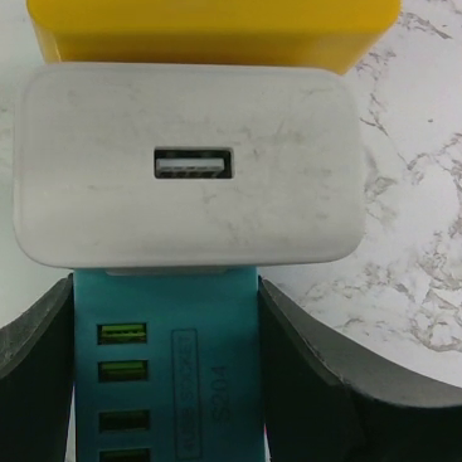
Q: A list sorted from nearest to farthest from the camera puts the teal power strip at (x=169, y=404) before the white plug at (x=152, y=165). Is that order correct or wrong?
1: correct
2: wrong
A: 2
Q: For an observer way out past the white plug at (x=152, y=165) and the teal power strip at (x=169, y=404), facing the camera, which would be the background object, the white plug at (x=152, y=165) or the teal power strip at (x=169, y=404)?
1: the white plug
2: the teal power strip
A: 1
